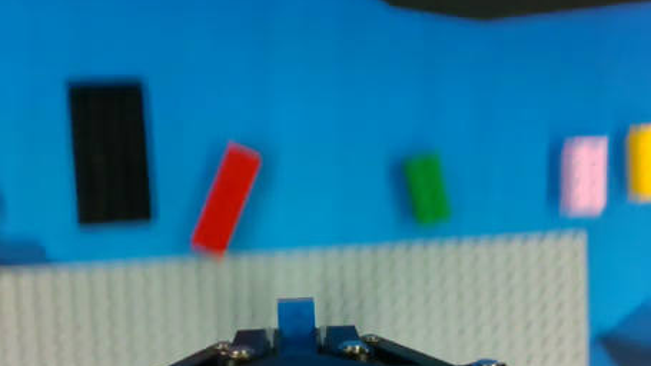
Prompt: Estimate how far the spot at [336, 13] lies from the spot at [608, 198] in the physical scene. Answer in inches. No need to be exact.
Response: 6 inches

Prompt: Based on this photo, what's the distance between the spot at [481, 139] and the spot at [610, 342] (inches)? No need to be exact.
Response: 5 inches

Prompt: Distance from the spot at [191, 119] to the spot at [408, 29] (inches)? No need to be exact.
Response: 4 inches

Prompt: How far into the scene is the spot at [336, 13], counting from the camera (inches)? No need to be exact.
Response: 12 inches

Prompt: Report the depth value at the spot at [408, 29]. Answer in inches. No need to be exact.
Response: 12 inches

